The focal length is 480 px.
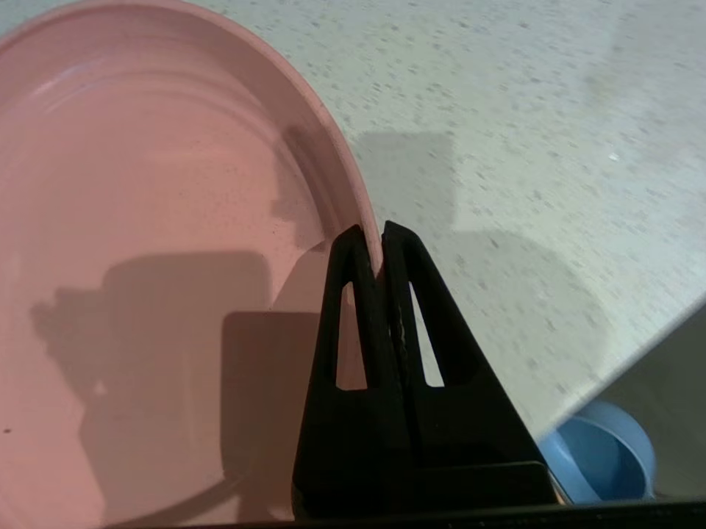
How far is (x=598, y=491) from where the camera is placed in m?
0.535

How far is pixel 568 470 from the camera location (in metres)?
0.551

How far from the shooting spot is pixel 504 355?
0.764 ft

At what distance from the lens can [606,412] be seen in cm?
51.4

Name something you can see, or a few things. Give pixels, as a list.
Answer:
- pink plate (94,257)
- bench (534,147)
